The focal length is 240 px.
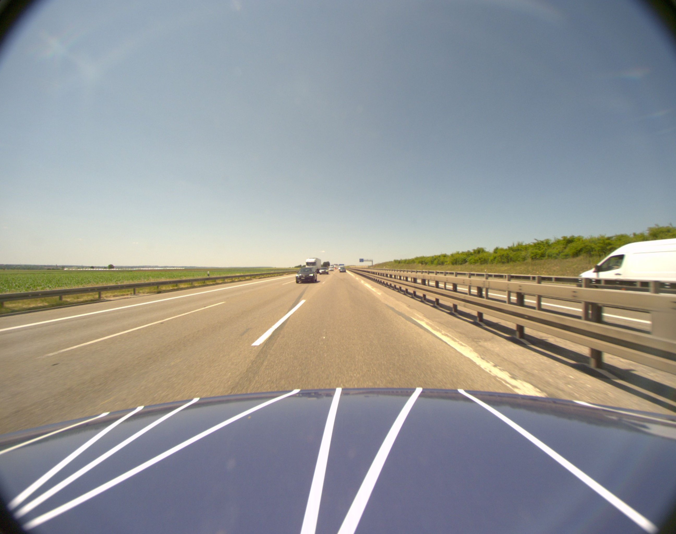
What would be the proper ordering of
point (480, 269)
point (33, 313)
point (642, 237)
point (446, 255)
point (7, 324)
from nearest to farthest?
point (7, 324) → point (33, 313) → point (642, 237) → point (480, 269) → point (446, 255)

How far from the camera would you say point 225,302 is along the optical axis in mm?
12066

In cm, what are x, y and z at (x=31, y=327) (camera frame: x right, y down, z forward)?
(-978, 184, 755)

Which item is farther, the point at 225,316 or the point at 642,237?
the point at 642,237

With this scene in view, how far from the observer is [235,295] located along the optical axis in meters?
15.3

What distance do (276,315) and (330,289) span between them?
8.54 m

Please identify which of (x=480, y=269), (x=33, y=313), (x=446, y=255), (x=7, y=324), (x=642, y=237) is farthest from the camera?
(x=446, y=255)

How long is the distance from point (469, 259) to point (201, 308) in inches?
2321

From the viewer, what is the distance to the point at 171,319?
8224mm

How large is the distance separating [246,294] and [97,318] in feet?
24.1

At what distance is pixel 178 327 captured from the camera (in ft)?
23.0

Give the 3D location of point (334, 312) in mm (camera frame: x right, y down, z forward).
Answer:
(-176, 1566, 8669)

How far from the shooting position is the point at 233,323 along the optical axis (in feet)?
24.1

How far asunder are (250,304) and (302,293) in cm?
446

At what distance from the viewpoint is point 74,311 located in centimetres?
1051

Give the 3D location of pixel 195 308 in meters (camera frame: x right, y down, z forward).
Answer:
(-6.22, 1.70, 10.29)

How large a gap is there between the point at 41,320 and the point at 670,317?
17.5 meters

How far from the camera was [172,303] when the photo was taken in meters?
12.2

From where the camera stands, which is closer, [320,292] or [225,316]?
[225,316]

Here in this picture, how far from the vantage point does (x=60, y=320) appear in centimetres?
853

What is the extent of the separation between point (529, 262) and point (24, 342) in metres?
50.4

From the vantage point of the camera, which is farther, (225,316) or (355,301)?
(355,301)

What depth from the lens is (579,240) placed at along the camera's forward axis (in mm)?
33146
